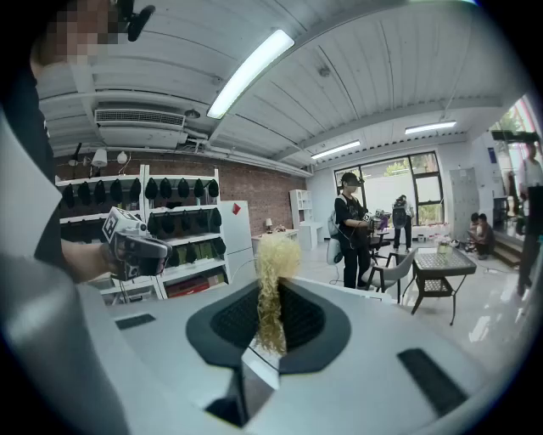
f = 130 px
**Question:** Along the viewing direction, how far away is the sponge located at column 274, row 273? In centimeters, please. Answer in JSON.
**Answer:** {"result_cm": 9.3}

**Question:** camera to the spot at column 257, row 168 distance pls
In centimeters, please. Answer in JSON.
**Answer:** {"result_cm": 317.7}

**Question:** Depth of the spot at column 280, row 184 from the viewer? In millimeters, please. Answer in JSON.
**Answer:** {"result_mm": 3754}

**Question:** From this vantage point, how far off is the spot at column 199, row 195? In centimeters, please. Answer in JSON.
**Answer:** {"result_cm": 160.7}

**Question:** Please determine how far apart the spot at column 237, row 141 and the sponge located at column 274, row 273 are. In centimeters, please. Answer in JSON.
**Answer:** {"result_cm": 297.7}

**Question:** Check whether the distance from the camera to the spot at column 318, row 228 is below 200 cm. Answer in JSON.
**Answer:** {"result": false}

